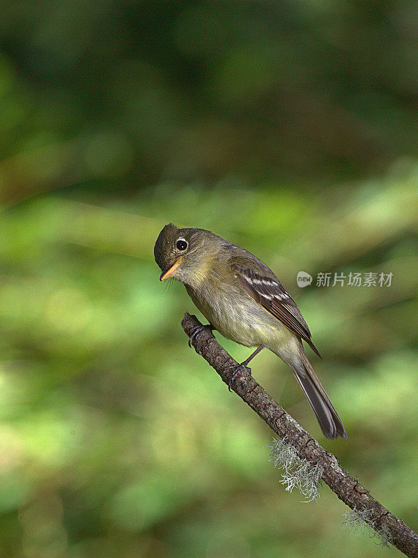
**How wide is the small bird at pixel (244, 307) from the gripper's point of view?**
1.8 inches

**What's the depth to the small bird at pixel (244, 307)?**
15.2 inches

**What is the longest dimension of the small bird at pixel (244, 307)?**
5.0 inches

